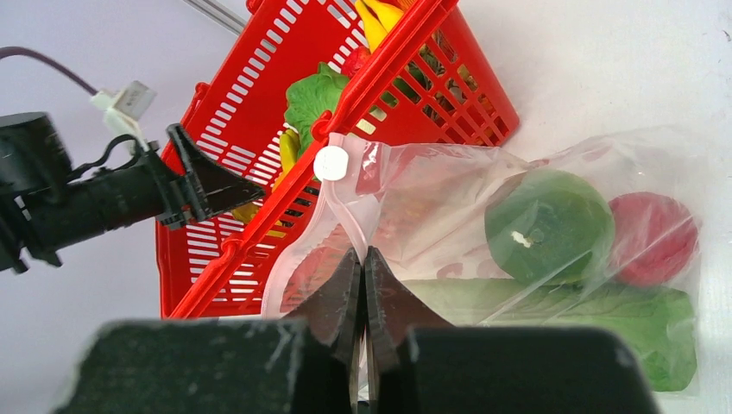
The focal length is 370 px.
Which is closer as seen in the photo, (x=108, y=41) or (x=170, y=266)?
(x=170, y=266)

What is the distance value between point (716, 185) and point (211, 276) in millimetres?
457

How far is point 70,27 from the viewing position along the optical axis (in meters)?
0.681

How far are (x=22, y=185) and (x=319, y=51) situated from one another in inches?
15.52

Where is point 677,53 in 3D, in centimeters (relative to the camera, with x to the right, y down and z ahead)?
(30.6, -14.8, 35.3)

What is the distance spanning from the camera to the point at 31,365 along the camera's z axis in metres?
0.634

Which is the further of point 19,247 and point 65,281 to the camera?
point 65,281

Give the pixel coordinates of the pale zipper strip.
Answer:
(343, 214)

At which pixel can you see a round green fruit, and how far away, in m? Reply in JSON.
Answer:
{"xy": [548, 224], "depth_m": 0.236}

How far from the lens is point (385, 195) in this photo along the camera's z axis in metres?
0.168

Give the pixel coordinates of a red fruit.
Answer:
(652,237)

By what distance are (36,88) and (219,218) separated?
16.99 inches

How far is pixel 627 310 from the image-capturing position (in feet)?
0.889

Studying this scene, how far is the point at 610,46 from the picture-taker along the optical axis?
0.397m

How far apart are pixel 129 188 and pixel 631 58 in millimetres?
525

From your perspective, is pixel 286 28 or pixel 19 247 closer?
pixel 19 247

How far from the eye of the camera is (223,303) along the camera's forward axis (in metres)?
0.417

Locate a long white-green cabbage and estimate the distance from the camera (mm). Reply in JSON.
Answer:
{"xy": [562, 310], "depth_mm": 268}

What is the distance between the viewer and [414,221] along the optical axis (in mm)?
188

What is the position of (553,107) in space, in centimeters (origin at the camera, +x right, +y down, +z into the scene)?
(22.1, -11.4, 42.3)

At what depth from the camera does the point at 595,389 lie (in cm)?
2.8
